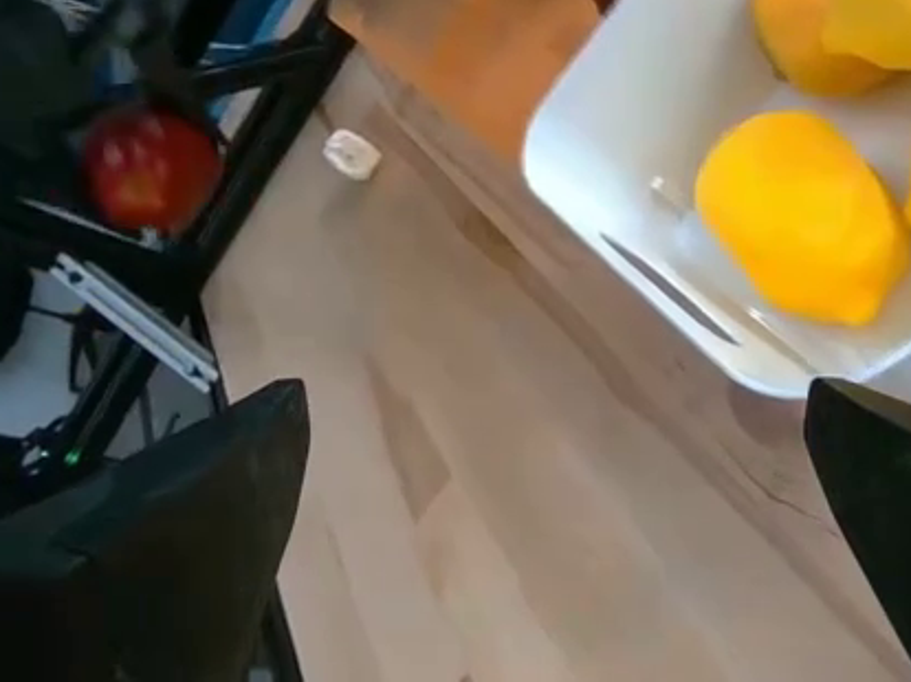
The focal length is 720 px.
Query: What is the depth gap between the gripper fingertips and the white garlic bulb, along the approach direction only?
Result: approx. 36.1 centimetres
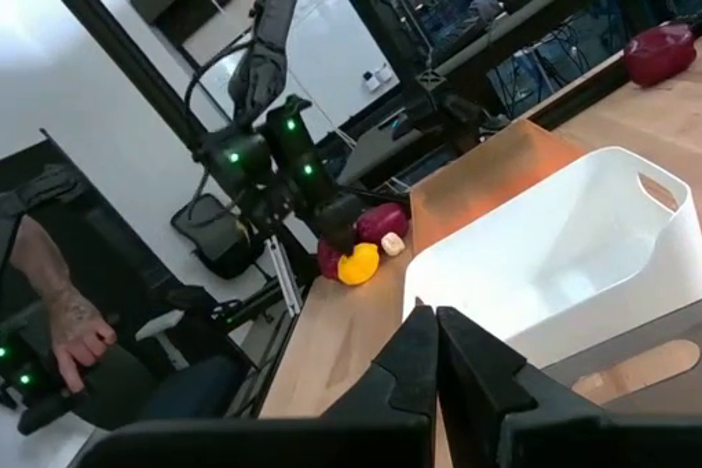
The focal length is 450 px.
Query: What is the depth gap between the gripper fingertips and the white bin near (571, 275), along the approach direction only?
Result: approx. 25.8 centimetres
